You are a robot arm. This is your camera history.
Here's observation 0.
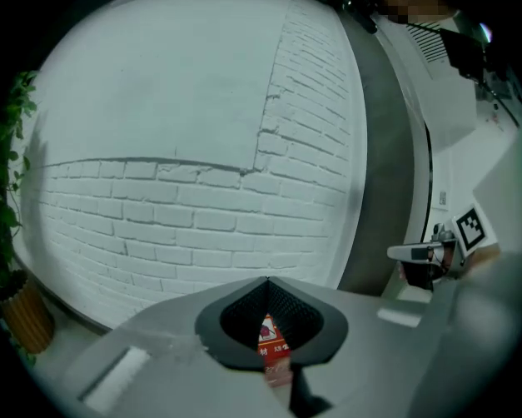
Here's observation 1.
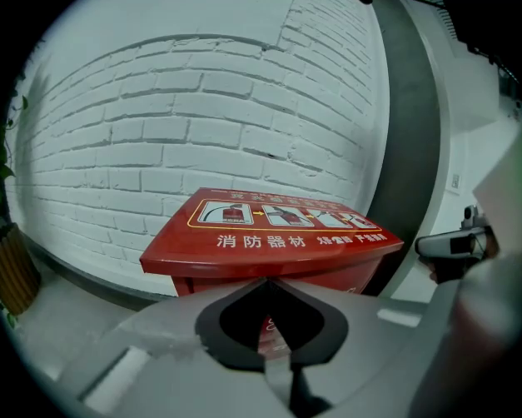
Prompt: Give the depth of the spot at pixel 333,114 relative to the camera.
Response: 27.9 cm

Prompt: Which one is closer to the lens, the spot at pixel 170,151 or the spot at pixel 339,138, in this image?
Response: The spot at pixel 170,151

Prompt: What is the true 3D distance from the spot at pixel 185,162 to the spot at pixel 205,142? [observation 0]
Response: 7.2 cm

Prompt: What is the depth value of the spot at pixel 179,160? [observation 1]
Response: 24.9 cm

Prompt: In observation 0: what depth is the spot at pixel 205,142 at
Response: 29.6 cm

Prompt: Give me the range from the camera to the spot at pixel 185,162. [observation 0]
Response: 29.4 cm

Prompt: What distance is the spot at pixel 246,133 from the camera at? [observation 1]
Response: 26.1 cm

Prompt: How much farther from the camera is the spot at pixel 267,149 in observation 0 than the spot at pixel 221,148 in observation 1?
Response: 8.0 cm

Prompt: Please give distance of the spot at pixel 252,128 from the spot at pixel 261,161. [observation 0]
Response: 9.7 cm

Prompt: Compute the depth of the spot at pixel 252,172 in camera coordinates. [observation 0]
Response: 34.3 cm

